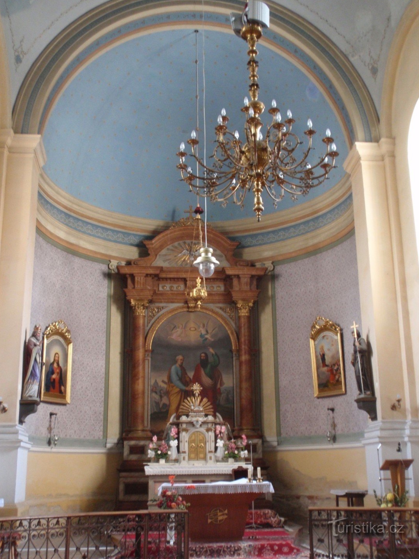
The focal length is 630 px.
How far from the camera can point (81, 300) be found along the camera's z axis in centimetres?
1274

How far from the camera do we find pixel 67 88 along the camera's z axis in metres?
11.5

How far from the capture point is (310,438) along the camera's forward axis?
12156 millimetres

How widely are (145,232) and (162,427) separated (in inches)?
170

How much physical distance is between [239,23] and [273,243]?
24.8 feet

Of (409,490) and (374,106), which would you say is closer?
(409,490)

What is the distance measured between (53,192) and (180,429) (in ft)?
16.9

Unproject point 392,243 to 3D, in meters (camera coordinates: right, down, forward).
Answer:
(2.88, -0.56, 9.90)

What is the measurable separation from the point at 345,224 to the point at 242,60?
3743 mm

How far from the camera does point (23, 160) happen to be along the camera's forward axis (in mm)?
9865

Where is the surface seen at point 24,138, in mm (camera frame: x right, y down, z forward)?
(-2888, -2209, 9877)

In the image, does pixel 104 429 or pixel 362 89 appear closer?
pixel 362 89

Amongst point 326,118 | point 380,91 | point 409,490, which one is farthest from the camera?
point 326,118

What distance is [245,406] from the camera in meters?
12.7

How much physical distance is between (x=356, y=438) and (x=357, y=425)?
0.71 feet

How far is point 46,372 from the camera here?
11453mm

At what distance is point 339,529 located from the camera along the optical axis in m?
6.91

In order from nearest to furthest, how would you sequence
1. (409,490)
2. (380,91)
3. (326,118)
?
(409,490) < (380,91) < (326,118)

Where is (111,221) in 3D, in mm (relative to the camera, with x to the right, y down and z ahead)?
(-2124, -1253, 13620)

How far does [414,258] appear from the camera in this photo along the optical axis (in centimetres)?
928

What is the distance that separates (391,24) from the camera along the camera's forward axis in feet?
32.0

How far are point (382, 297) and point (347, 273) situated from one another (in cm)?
231
